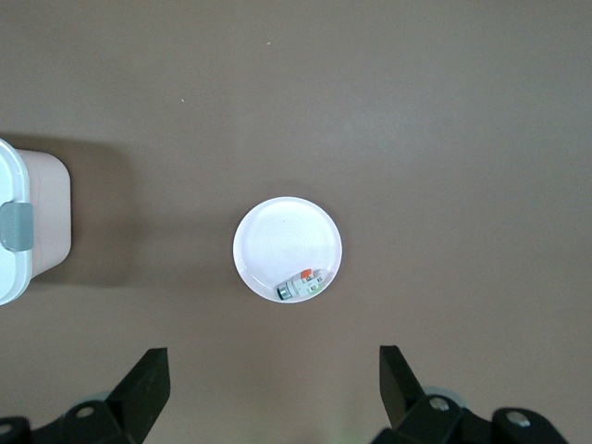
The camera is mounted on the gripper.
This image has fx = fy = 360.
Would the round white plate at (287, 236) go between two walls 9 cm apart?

no

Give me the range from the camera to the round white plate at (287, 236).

That's 24.3 in.

